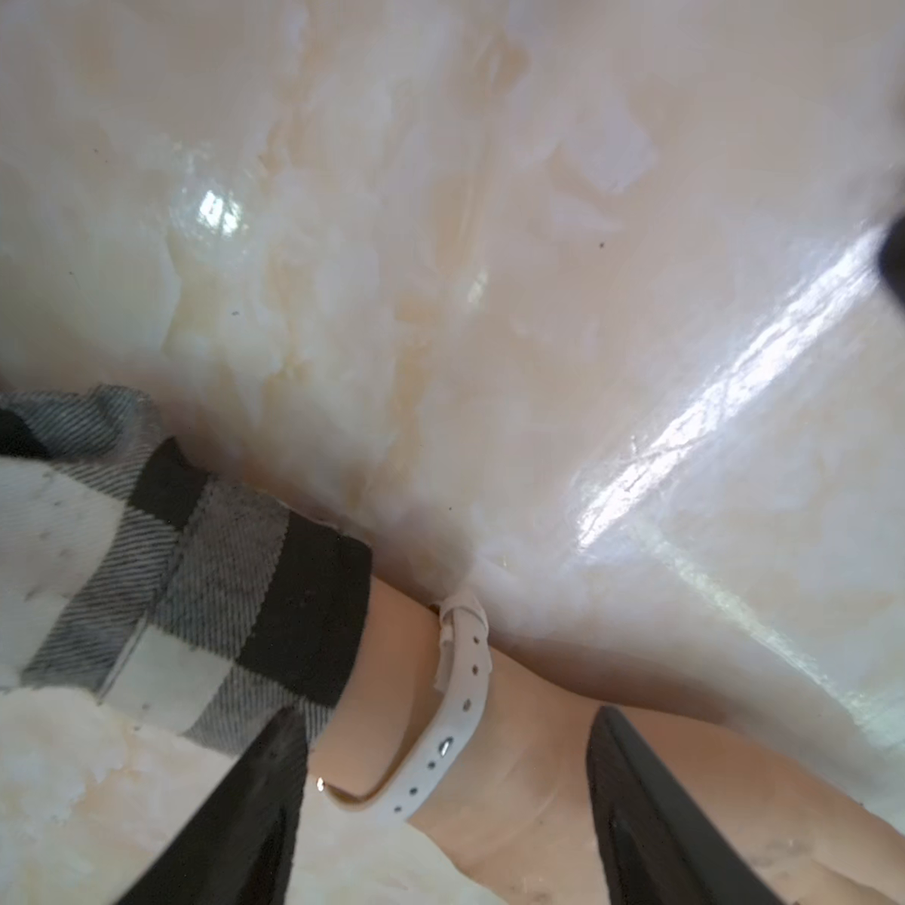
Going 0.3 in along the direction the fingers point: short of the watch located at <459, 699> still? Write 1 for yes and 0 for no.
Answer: 1
